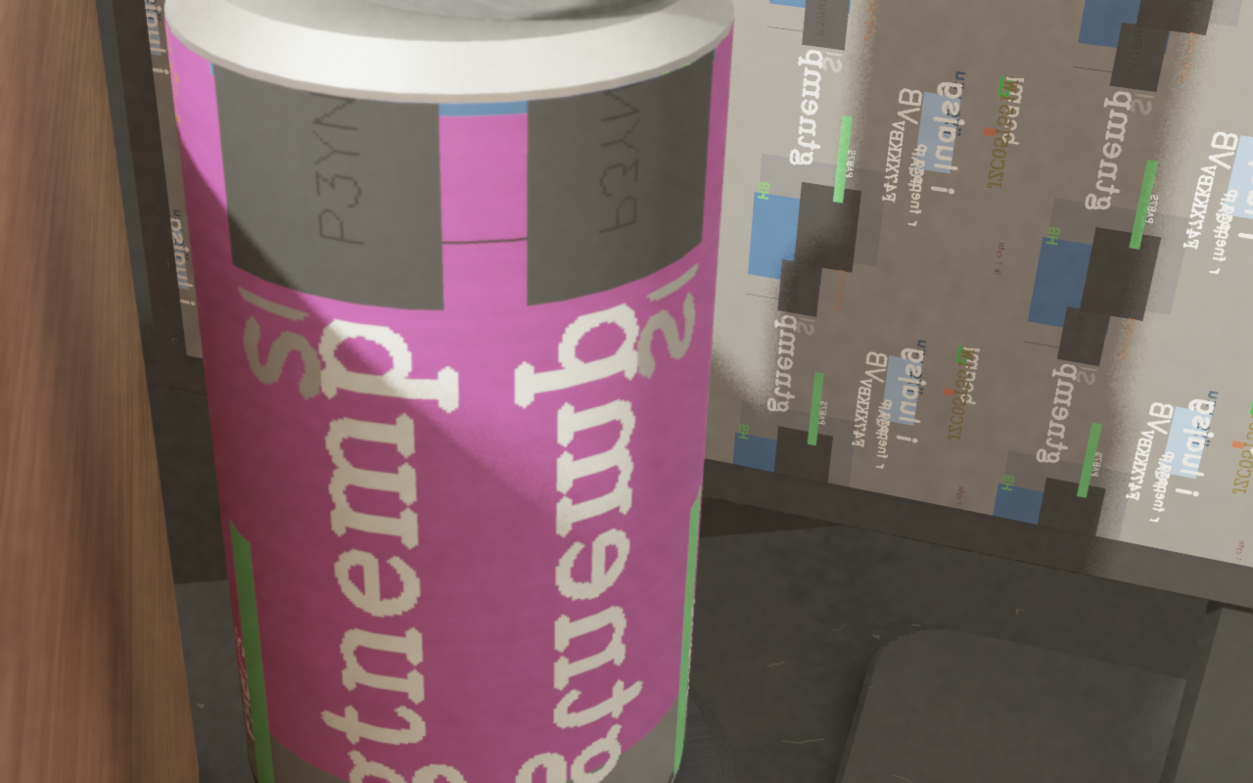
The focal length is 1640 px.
<question>Estimate the distance between the camera and pixel 815,421.</question>
<answer>373 mm</answer>
<question>Estimate the distance between the camera and pixel 719,280.</question>
<answer>363 mm</answer>
<question>Estimate the distance between the camera and pixel 462,570.</question>
<answer>196 mm</answer>
<question>Estimate the distance between the camera and pixel 111,312.</question>
<answer>294 mm</answer>
<question>Estimate the distance between the camera and pixel 696,391.</question>
<answer>207 mm</answer>
<question>Estimate the distance between the camera and pixel 1098,146.</question>
<answer>323 mm</answer>
<question>I want to know how far pixel 160,390 is from the camera.</question>
<answer>672 mm</answer>
